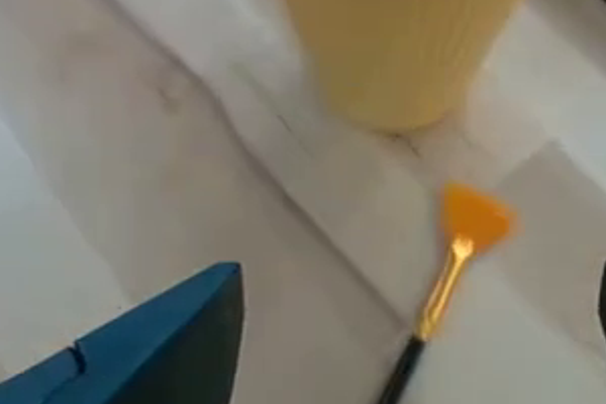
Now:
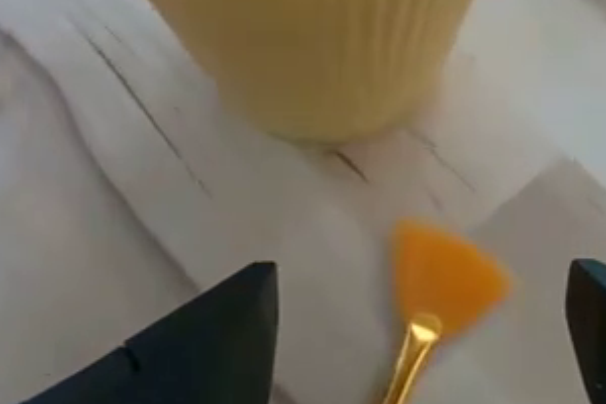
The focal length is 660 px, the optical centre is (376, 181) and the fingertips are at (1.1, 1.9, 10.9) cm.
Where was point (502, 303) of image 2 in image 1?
[514, 233]
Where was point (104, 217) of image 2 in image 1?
[249, 177]
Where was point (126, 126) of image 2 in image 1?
[261, 121]
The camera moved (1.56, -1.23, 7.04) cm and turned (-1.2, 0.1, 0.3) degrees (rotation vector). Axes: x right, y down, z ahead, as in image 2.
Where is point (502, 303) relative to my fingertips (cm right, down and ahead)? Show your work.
In image 1: (514, 233)
Lens distortion: small
Corrected for the turn = (514, 233) rotated by (1.2, -0.1, -0.3) degrees = (513, 218)
Shift in y = 218 - 303 = -85 px
Pixels from centre = 218 - 181 = 37 px
Depth = (focal length * move down - pixels from centre * move ahead) / shift = (660 * (-1.23) - 37 * 7.04) / (-85) = (-811.8 - 260.48) / (-85) = -1072.28 / (-85) = 12.6 cm
Right of the camera = (x - centre x) * depth / focal length = (502 - 376) * 12.6 / 660 = 2.4 cm
Down from the camera = (y - centre y) * depth / focal length = (303 - 181) * 12.6 / 660 = 2.3 cm
From the fingertips = (right, down, depth) - fingertips = (2.4, 2.3, 12.6) - (1.1, 1.9, 10.9) = (1.3, 0.4, 1.7) cm
Is that point where the fingertips would close? maybe
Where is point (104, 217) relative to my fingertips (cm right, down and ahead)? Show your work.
In image 1: (249, 177)
Lens distortion: small
Corrected for the turn = (249, 177) rotated by (1.2, -0.1, -0.3) degrees = (248, 164)
Shift in x = 248 - 104 = 144 px
Pixels from centre = 248 - 376 = -128 px
Depth = (focal length * move right - pixels from centre * move ahead) / shift = (660 * 1.56 - (-128) * 7.04) / 144 = (1029.6 - (-901.12)) / 144 = 1930.72 / 144 = 13.4 cm
Right of the camera = (x - centre x) * depth / focal length = (104 - 376) * 13.4 / 660 = -5.5 cm
Down from the camera = (y - centre y) * depth / focal length = (217 - 181) * 13.4 / 660 = 0.7 cm
From the fingertips = (right, down, depth) - fingertips = (-5.5, 0.7, 13.4) - (1.1, 1.9, 10.9) = (-6.6, -1.2, 2.5) cm
Is that point where the fingertips would close? no
